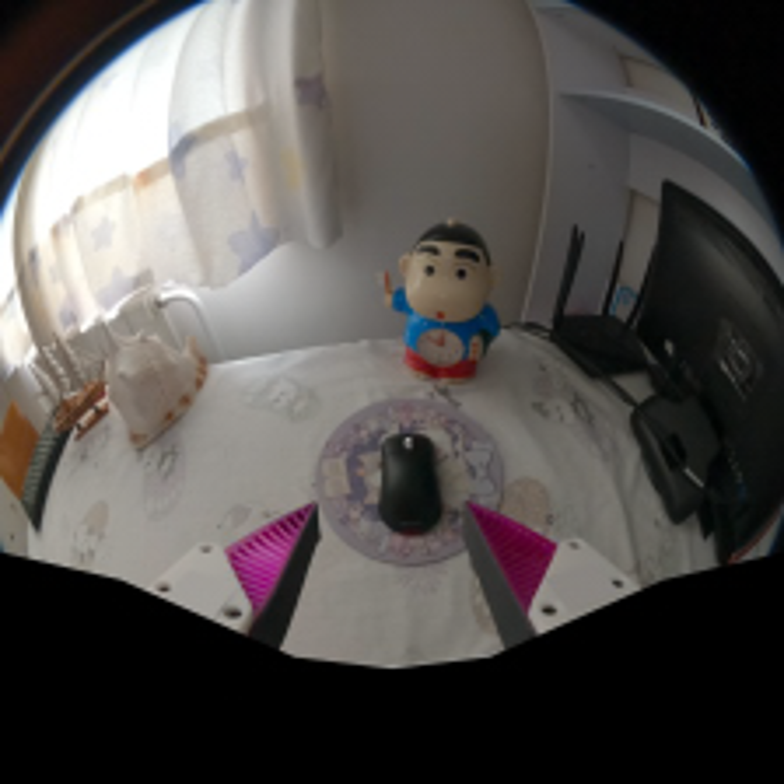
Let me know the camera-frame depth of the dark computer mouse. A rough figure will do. Approximately 0.30 meters
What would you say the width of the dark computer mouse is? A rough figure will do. Approximately 0.06 meters
